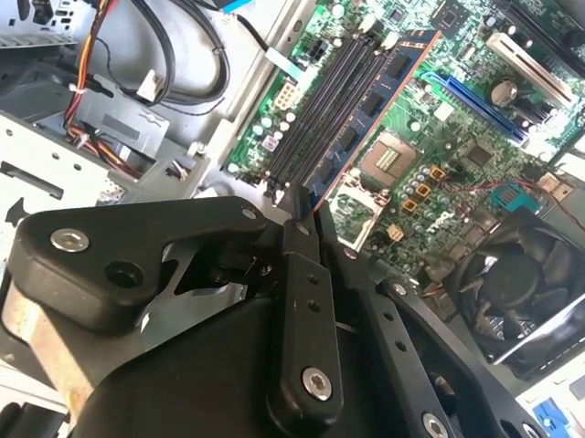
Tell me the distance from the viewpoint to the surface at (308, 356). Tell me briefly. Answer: The depth is 7 centimeters.
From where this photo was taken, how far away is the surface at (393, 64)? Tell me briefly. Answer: Maybe 15 centimeters.
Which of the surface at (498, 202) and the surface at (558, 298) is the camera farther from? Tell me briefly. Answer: That would be the surface at (498, 202).
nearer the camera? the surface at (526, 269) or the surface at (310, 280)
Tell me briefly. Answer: That would be the surface at (310, 280).
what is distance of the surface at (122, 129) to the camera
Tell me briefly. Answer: 26 centimeters.
